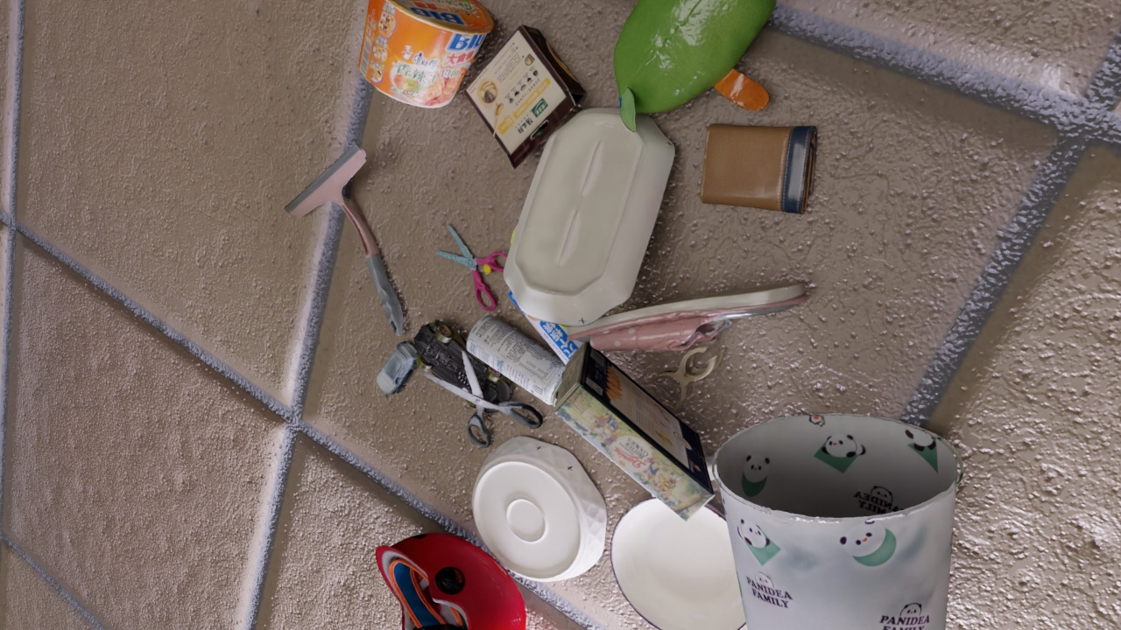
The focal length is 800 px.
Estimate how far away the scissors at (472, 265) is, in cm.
107.1
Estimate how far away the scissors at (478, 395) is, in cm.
106.8
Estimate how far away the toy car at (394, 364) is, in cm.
116.2
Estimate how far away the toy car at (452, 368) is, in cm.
109.4
